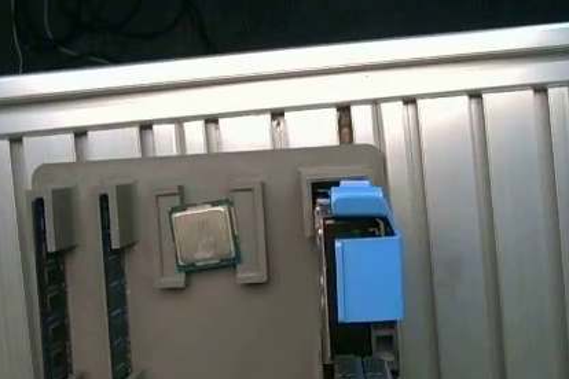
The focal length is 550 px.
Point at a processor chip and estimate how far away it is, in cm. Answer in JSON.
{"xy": [202, 235], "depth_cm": 30.7}
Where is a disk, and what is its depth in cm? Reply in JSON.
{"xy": [369, 273], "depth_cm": 16.8}
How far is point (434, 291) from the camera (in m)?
0.327
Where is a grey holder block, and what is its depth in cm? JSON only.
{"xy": [206, 343], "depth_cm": 32.1}
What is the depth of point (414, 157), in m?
0.328
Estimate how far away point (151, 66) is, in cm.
32.4
